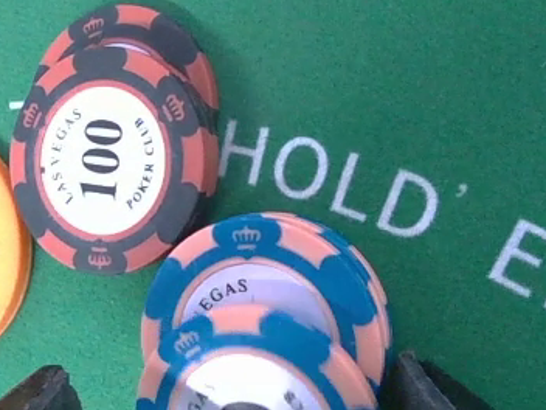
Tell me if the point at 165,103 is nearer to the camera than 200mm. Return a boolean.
true
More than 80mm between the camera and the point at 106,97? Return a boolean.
true
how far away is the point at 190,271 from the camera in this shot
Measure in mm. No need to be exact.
97mm
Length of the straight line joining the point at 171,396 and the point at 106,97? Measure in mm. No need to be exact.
51mm
